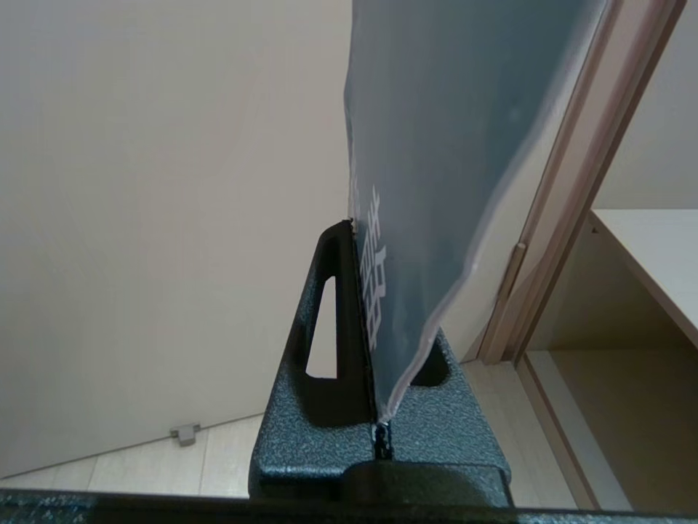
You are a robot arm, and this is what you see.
- How much extra depth does point (619, 475) have over point (627, 252)? Answer in cm. Round it. Tell me briefly.
- Roughly 15 centimetres.
- The pale door at (98, 183) is how far from the camera? Answer in cm. Round it. Tell me briefly.
- Somewhere near 50 centimetres.
- Does point (184, 245) appear deeper in the image than point (190, 467)?
- nope
- Point (203, 388) or point (117, 101), farther from camera? Tell me briefly.
- point (203, 388)
- What's the distance from my viewpoint to point (118, 397)? Answer in cm. Round it. Tell me briefly.
- Roughly 72 centimetres.
